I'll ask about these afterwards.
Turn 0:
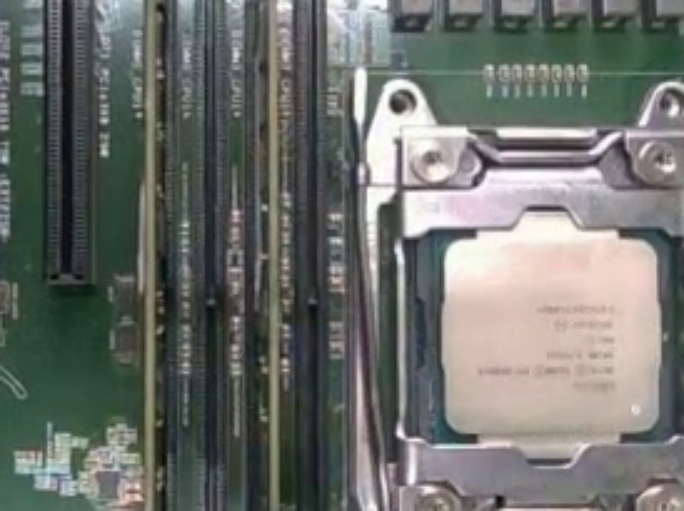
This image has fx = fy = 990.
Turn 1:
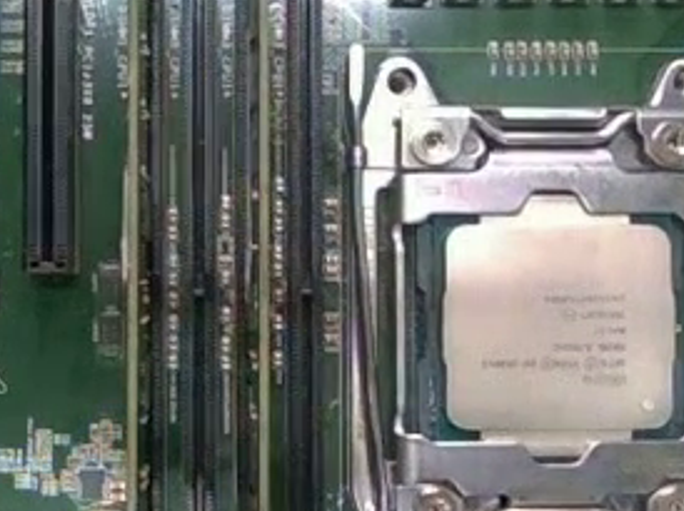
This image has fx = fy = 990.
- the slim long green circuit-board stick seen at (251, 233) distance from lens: 19 cm
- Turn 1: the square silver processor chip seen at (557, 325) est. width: 4 cm
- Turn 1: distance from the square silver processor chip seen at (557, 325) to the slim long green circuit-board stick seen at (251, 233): 6 cm
